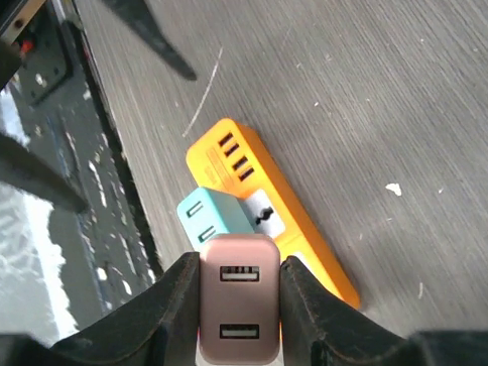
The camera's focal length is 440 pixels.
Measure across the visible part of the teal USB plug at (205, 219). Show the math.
Actual span ≈ 3.9 cm
Edges: (185, 229), (240, 204)
Apparent span = √((240 - 185)² + (229 - 204)²) = 60 px
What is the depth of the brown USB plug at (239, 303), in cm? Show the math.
Actual span ≈ 4.0 cm
Edges: (239, 234), (239, 364)
Apparent span = 364 - 234 = 130 px
Distance = focal length × actual span / apparent span = 440 × 4.0 / 130 = 13.5 cm
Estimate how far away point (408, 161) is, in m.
0.274
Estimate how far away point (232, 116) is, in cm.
34.4
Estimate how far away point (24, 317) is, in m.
0.438
